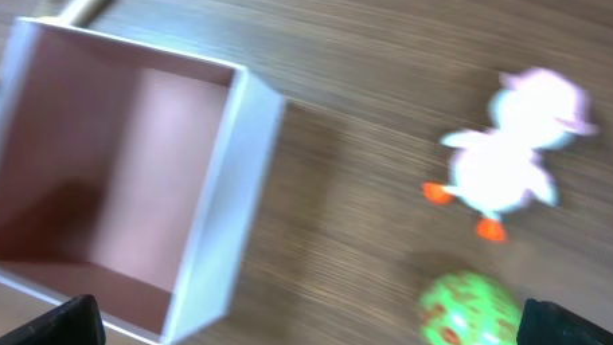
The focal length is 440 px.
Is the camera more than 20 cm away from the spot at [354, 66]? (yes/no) yes
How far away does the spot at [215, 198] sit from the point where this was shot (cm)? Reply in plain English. From where the picture was taken, the spot at [215, 198] is about 29.4 cm away.
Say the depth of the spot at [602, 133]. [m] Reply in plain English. From the lens, the spot at [602, 133] is about 0.306 m away.
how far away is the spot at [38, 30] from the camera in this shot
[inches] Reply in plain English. The spot at [38, 30] is at a depth of 13.4 in.
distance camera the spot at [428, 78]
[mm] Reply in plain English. The camera sees the spot at [428, 78] at a depth of 341 mm.
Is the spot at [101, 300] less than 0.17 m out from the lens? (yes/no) no
